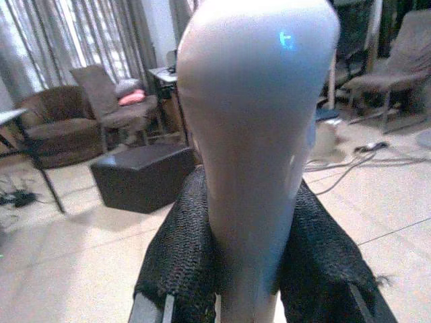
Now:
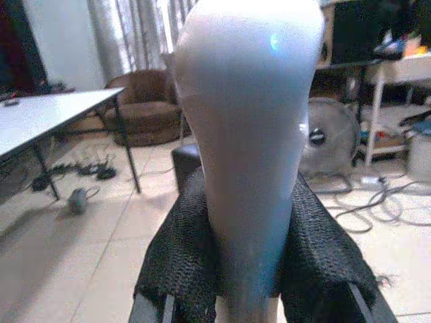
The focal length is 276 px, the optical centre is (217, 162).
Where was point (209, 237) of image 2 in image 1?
on the gripper
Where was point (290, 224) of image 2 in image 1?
on the gripper
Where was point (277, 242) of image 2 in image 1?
on the gripper
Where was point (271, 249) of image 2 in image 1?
on the gripper
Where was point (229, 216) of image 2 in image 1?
on the gripper
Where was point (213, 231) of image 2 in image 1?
on the gripper
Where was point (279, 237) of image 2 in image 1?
on the gripper
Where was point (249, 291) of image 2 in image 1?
on the gripper
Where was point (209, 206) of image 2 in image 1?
on the gripper
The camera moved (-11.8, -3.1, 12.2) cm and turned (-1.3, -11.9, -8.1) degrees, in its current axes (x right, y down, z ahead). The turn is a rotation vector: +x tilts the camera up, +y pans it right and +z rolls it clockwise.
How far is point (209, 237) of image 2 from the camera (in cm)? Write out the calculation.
Match in image 1: it moves with the camera, so can't triangulate
Depth by eye: about 6.3 cm
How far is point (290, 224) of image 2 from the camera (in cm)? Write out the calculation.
Match in image 1: it moves with the camera, so can't triangulate
Depth by eye: about 6.5 cm
